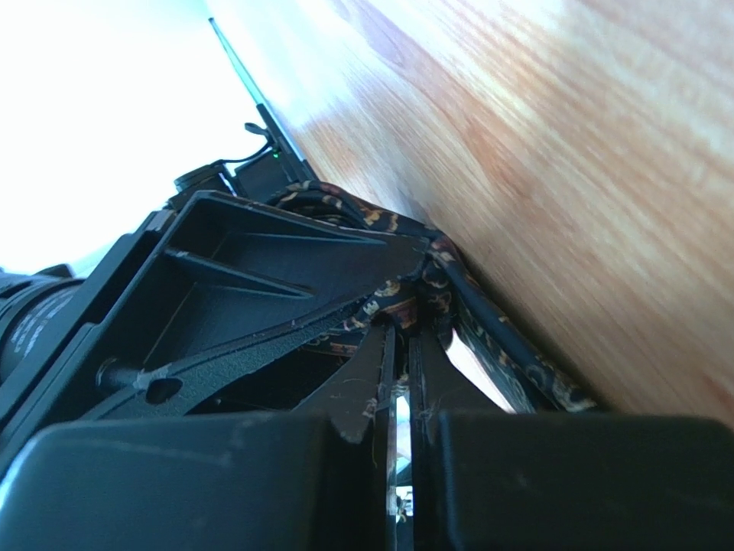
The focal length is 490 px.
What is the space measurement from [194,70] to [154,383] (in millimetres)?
774

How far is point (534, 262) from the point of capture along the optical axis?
91 millimetres

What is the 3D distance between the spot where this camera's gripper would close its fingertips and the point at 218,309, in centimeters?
5.9

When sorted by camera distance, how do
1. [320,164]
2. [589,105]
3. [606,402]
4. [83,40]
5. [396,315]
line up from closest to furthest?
[589,105] < [606,402] < [396,315] < [320,164] < [83,40]

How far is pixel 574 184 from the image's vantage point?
6.4cm

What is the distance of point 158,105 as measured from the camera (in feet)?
2.622

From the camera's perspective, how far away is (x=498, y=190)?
89 millimetres

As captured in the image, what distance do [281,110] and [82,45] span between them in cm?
48.3

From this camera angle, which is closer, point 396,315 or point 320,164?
point 396,315

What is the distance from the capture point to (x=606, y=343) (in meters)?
0.080

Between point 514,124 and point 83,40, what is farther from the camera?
point 83,40

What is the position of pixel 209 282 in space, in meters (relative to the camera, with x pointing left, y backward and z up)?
(0.050, -0.161, -0.002)

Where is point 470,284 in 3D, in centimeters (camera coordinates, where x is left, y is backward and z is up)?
(-2.8, -12.9, -0.2)

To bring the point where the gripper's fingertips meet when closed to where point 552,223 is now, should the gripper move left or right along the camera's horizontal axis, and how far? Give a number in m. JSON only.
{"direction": "right", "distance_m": 0.017}

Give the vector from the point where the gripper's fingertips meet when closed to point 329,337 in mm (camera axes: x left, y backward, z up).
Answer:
(24, 0, -2)

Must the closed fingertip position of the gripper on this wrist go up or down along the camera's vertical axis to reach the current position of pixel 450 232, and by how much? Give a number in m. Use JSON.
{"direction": "up", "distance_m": 0.029}

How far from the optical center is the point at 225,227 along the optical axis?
0.172 m

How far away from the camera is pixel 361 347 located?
0.378 feet

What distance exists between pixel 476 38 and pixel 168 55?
2.718 ft

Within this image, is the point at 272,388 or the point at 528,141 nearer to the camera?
the point at 528,141

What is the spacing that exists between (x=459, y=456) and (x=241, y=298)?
13.1cm

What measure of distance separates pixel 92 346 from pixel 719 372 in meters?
0.145

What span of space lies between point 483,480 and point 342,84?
15.3 centimetres

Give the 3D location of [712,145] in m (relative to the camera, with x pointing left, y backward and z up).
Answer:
(-0.030, -0.040, 0.011)

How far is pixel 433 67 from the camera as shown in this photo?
8.7 cm

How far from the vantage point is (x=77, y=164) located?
0.807 m

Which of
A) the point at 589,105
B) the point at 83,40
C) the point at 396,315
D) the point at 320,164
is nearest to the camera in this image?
the point at 589,105
